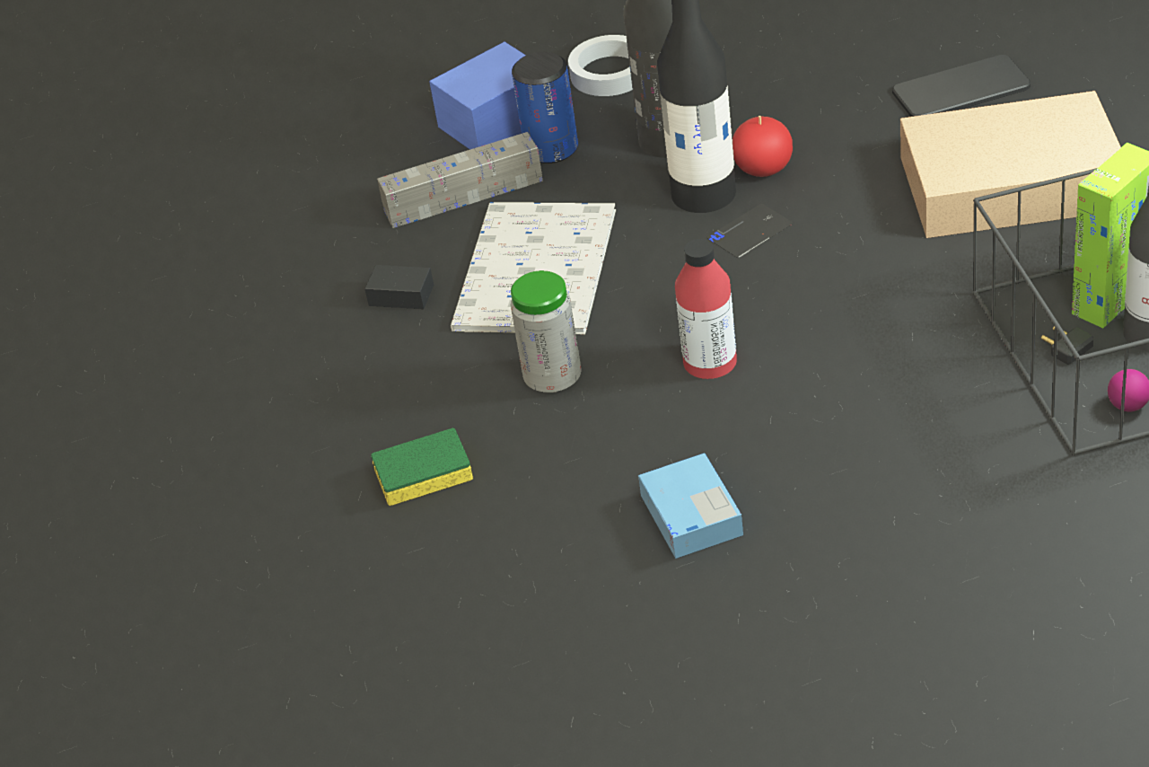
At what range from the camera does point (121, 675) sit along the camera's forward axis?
208.6 centimetres

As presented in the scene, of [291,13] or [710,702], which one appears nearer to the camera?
[710,702]

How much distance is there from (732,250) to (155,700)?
83.3 cm

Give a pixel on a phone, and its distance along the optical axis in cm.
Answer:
(961, 86), 262.3 cm

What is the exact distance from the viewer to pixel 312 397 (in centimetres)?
235.3

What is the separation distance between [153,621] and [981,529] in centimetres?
81.4

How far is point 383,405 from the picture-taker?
233.0 centimetres

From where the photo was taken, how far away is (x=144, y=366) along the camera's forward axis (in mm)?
2425

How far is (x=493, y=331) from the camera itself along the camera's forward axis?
2398 millimetres

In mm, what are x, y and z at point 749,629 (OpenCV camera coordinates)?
(164, 231, 2037)

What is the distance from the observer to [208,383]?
2391mm

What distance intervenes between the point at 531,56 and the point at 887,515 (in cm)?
77.5

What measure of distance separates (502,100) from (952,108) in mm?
541

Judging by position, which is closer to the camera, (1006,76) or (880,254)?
(880,254)

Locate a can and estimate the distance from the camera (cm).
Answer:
[546,104], 255.7 cm

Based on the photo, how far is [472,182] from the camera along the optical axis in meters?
2.559

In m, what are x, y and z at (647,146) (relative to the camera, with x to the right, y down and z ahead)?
(0.088, -0.284, 2.602)

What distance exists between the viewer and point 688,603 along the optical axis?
6.790 ft

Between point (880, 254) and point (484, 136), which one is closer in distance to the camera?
point (880, 254)
